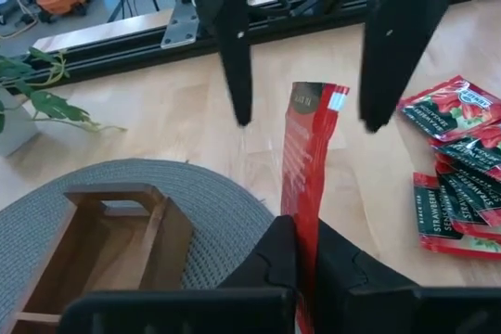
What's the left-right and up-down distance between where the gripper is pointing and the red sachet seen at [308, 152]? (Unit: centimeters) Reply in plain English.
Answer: 0 centimeters to the right and 3 centimeters up.
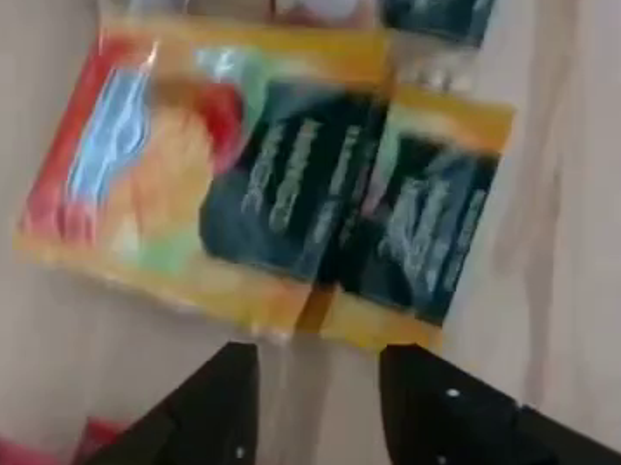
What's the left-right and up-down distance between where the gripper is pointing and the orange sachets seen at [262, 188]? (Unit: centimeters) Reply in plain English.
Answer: 1 centimeter to the left and 3 centimeters up.
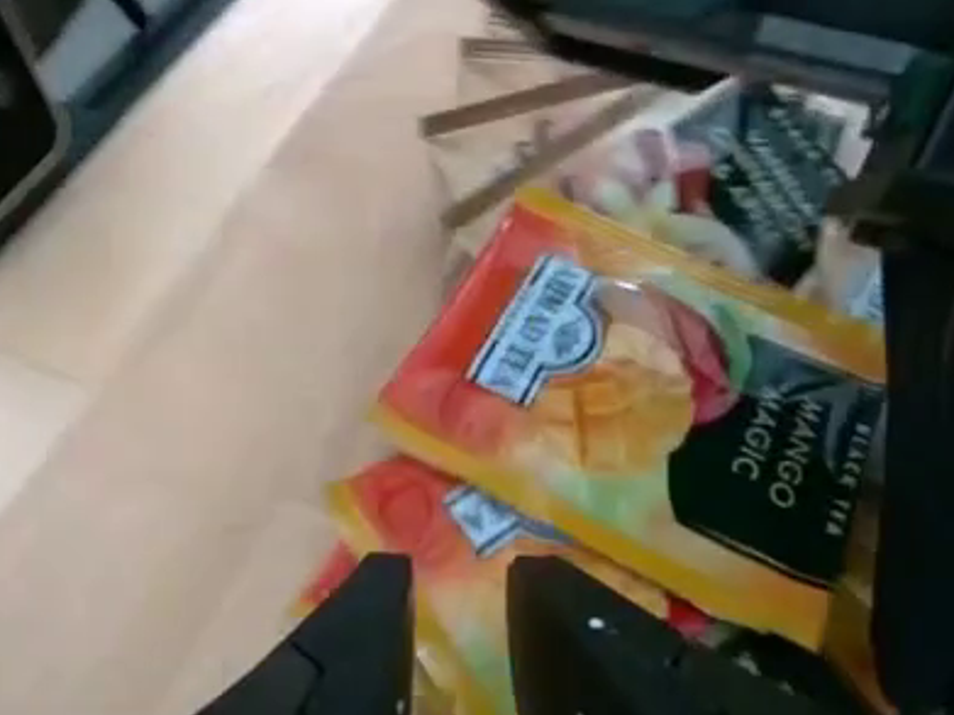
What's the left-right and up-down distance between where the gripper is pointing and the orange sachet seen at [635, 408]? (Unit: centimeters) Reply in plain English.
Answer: 3 centimeters to the right and 1 centimeter up.
